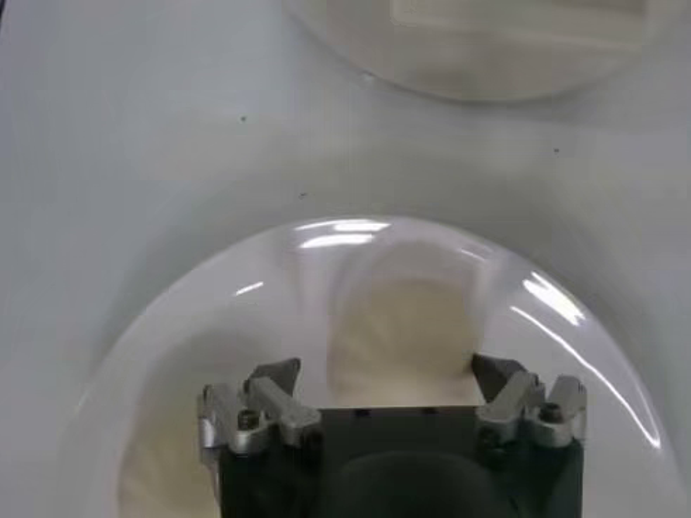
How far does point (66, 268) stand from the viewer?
28.1 centimetres

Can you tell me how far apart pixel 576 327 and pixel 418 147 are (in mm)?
135

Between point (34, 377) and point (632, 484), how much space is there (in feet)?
1.08

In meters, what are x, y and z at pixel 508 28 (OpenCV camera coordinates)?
(0.099, -0.139, 0.275)

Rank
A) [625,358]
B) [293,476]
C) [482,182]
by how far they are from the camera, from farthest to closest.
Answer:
[482,182] → [625,358] → [293,476]

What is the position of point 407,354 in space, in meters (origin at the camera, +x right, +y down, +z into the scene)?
(0.035, 0.054, 0.261)

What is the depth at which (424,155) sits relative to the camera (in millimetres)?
276

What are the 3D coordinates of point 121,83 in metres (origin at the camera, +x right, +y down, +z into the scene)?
(-0.138, -0.108, 0.296)

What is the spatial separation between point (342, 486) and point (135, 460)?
0.17 m

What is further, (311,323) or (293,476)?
(311,323)

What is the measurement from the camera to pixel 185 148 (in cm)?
28.7

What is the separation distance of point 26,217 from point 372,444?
0.849 feet

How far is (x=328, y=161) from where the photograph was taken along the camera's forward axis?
0.28 m

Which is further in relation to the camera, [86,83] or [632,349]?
[86,83]

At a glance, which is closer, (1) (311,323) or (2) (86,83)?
(1) (311,323)

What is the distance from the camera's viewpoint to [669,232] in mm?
259

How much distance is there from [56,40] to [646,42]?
1.208ft

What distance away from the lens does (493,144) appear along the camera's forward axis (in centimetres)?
27.4

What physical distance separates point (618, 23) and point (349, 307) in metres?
0.24

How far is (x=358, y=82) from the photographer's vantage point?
0.939ft

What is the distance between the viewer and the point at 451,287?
245 millimetres

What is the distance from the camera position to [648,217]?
26.1 centimetres

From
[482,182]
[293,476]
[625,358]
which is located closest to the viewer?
[293,476]
